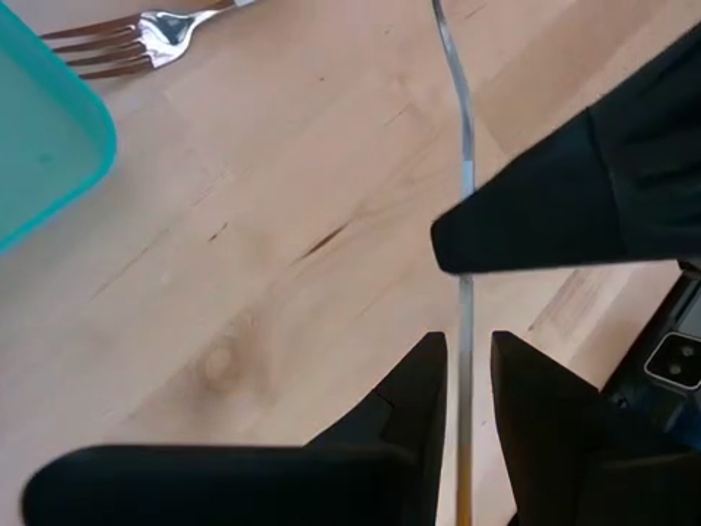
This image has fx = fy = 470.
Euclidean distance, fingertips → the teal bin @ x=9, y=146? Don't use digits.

twenty centimetres

